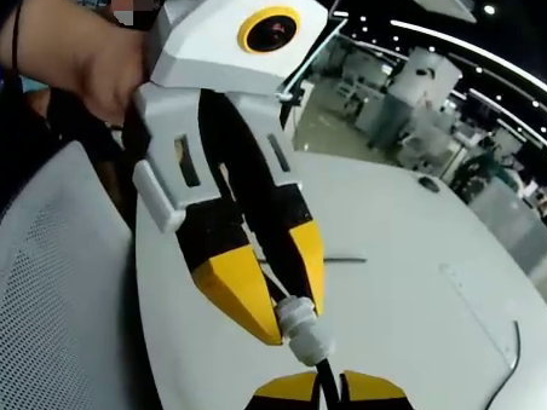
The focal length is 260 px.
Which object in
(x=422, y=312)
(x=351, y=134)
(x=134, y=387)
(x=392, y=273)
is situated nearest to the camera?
(x=134, y=387)

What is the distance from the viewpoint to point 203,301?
11.36 inches

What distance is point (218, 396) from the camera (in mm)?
202

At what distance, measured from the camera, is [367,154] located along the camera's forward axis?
127.75 inches

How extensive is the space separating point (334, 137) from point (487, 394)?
339.4 cm

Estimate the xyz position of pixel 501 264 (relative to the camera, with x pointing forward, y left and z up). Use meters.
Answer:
(0.609, -0.785, -0.174)

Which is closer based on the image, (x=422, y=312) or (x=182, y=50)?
(x=182, y=50)

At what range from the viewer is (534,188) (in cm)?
203.1

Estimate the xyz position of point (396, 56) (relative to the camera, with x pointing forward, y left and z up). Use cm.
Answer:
(431.1, -234.6, 329.7)

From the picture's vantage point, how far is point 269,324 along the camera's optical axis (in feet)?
0.328

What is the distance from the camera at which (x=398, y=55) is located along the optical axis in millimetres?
4257

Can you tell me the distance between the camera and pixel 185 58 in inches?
3.62

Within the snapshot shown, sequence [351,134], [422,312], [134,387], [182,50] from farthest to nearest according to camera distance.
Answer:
[351,134] > [422,312] > [134,387] > [182,50]

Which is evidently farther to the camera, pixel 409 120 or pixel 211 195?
pixel 409 120

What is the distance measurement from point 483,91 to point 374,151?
3.091m

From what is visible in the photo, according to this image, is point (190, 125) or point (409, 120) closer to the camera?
point (190, 125)

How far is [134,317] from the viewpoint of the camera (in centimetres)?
26.1

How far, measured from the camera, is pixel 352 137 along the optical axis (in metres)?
3.648

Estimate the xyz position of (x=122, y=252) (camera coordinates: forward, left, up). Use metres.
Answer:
(0.312, 0.215, -0.055)

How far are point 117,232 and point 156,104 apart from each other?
0.933 ft

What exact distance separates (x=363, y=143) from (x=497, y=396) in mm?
3695

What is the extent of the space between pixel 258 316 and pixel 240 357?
0.190 metres

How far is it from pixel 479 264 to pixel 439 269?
9.49 inches
